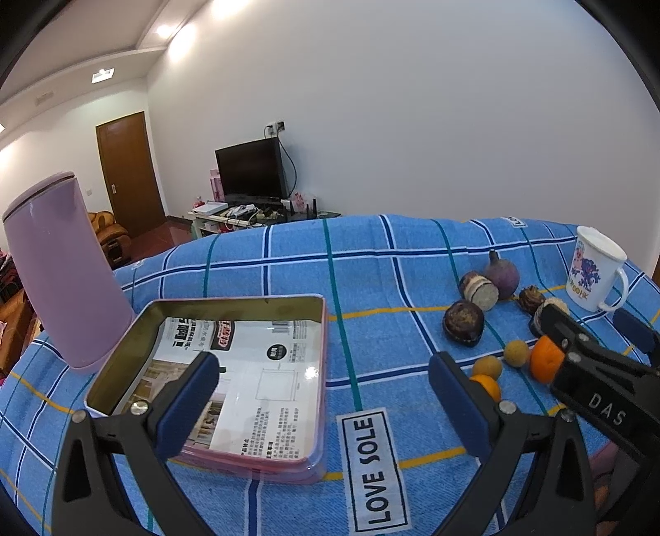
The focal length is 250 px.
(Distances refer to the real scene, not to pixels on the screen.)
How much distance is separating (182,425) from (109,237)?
3.303 meters

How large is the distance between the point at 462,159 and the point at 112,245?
3.389 meters

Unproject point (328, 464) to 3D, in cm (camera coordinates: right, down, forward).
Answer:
(0.4, 12.5, 13.9)

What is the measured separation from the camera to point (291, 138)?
4.996 feet

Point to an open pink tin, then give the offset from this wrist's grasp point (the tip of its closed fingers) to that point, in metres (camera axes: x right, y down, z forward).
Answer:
[231, 305], offset (-0.092, -0.011, 0.111)

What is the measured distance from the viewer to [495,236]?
0.300 meters

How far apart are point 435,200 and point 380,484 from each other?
52.24 inches

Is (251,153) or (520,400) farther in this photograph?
(251,153)

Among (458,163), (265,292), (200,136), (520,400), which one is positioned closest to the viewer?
(520,400)

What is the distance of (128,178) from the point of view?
2.880 meters

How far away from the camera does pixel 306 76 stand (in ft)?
3.941

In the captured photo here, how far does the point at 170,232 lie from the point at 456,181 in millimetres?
3638

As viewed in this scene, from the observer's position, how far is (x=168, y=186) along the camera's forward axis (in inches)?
124.95

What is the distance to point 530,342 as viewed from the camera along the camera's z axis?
0.637 feet

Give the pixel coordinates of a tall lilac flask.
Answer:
[62, 271]

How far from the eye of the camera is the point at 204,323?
25.6 centimetres

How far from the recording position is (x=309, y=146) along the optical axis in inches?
58.15

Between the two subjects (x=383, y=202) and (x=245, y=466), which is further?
(x=383, y=202)

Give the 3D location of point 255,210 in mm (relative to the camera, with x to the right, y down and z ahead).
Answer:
(-488, -515, 1719)
